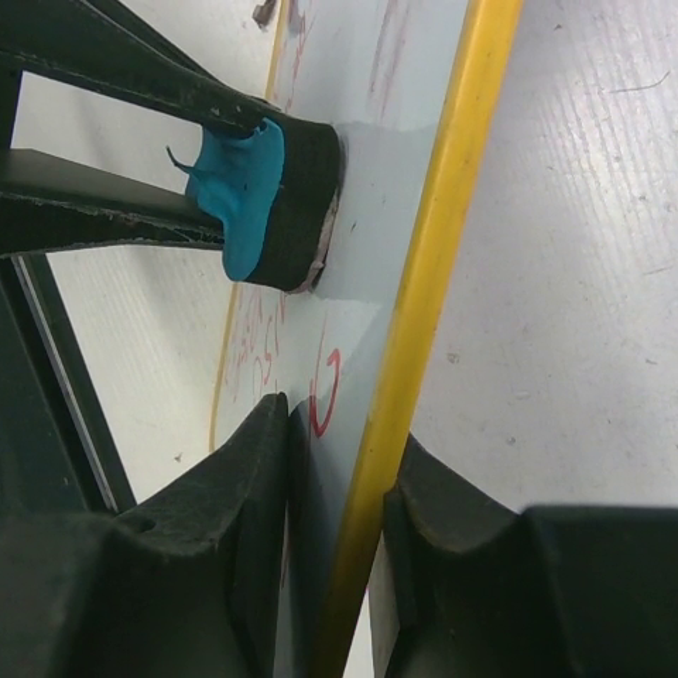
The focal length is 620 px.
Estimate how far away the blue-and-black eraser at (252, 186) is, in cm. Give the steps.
Real size: about 3.4 cm
Edges: (234, 280), (267, 118)
Apparent size = sqrt((267 - 234)^2 + (280 - 118)^2) = 165 px
Distance = focal length * real size / apparent size = 620 * 3.4 / 165 = 12.8 cm
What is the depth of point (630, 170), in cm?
22.9
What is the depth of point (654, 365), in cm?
24.0
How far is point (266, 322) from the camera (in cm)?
20.7
